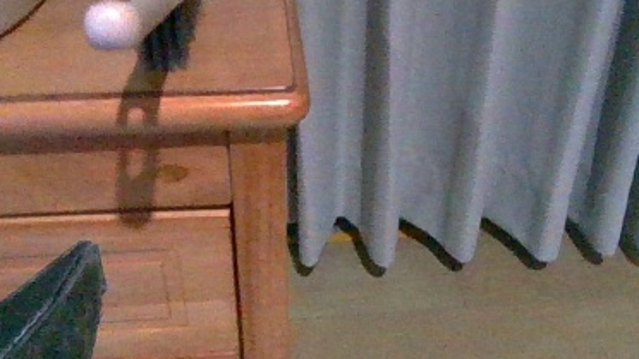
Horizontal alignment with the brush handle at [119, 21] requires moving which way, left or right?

Measured against the claw, the brush handle at [119, 21] lies left.

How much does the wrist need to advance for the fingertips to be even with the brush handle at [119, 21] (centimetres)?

To be level with the brush handle at [119, 21], the gripper must still advance 25.3 cm.

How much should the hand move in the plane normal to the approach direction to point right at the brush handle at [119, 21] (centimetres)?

To line the gripper up with the brush handle at [119, 21] in its own frame, it should move 11.2 cm to the left and 6.5 cm down.

